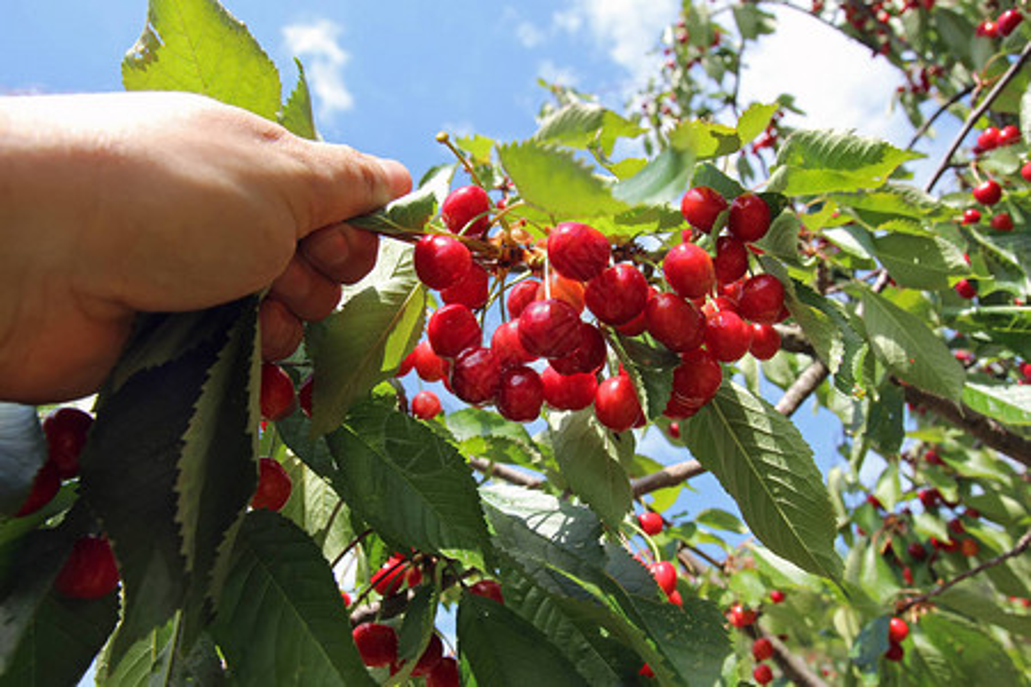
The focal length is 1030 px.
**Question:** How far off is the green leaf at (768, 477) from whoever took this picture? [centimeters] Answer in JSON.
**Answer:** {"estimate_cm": 35.3}

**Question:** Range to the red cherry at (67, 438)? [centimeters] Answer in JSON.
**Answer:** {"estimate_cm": 30.0}

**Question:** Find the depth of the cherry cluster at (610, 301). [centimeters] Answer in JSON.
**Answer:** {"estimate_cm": 32.0}

